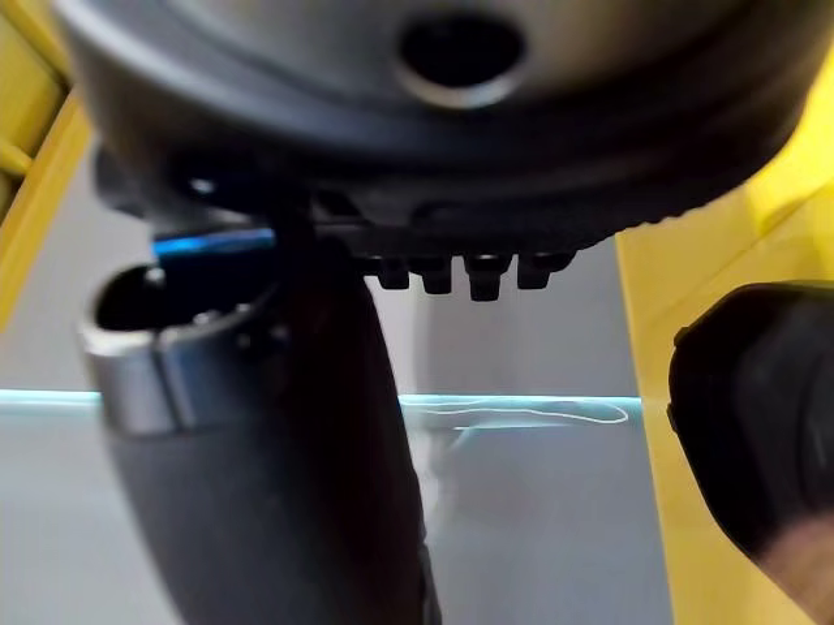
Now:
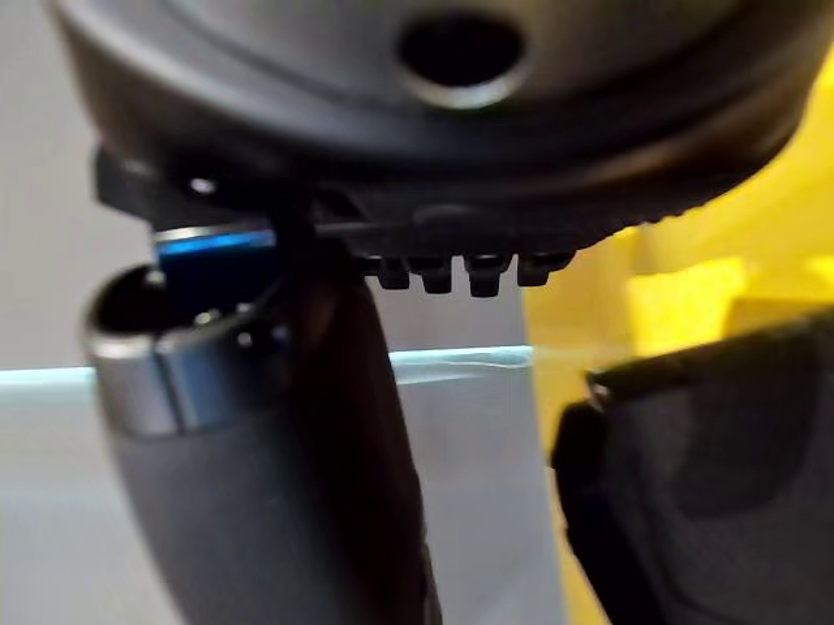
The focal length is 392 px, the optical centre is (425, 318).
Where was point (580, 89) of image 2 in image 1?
on the gripper
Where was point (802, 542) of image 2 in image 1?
out of view
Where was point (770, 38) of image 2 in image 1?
on the gripper
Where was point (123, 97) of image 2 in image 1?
on the gripper
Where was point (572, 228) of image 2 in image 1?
on the gripper
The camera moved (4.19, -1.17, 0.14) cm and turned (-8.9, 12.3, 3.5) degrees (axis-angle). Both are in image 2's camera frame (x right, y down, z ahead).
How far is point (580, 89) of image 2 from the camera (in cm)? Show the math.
Match in image 1: it moves with the camera, so can't triangulate
Depth by eye ~ 5.0 cm
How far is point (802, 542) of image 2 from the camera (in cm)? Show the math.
Match in image 1: out of view, so can't triangulate
Depth by eye ~ 9.2 cm
